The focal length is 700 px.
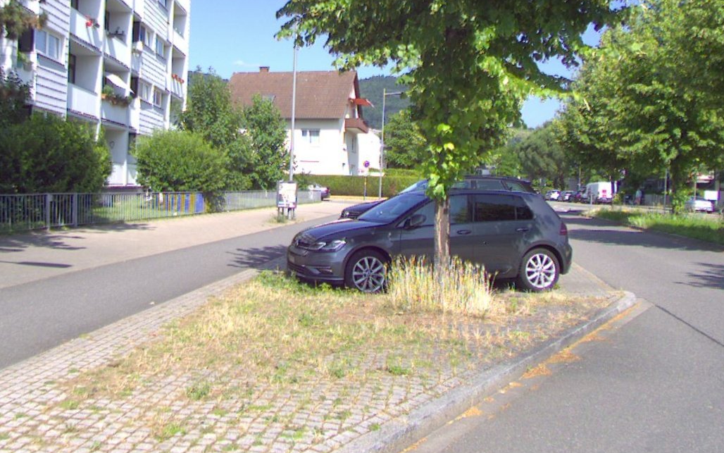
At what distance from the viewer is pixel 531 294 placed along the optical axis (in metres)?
9.46

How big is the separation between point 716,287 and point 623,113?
723 inches

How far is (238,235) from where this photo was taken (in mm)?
16828

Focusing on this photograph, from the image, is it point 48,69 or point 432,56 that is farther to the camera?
point 48,69

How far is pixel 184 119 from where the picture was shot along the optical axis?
26.9 meters

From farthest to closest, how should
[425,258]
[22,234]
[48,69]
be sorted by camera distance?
[48,69] > [22,234] > [425,258]

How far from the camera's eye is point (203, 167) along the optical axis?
23.7 metres

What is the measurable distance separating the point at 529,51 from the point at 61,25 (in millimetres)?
19607

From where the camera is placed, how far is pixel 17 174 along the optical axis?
14699mm

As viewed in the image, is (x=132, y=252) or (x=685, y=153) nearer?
(x=132, y=252)

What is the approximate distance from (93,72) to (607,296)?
22954 mm

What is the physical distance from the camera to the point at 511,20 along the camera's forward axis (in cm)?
833

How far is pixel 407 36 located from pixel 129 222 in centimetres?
1253

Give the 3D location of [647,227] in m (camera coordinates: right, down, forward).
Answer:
(10.02, -0.02, 27.66)

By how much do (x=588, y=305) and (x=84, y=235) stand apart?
9.67m

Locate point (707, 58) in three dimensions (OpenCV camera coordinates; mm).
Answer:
(7949, -3857, 18063)

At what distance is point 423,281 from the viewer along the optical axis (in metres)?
8.14

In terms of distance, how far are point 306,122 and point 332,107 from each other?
2.61 metres

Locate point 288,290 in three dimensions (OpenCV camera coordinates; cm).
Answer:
(-94, 78, 883)

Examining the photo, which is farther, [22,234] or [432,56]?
[22,234]

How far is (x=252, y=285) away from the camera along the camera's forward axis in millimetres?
9176

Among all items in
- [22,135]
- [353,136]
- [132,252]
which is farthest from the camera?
[353,136]

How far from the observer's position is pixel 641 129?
1099 inches
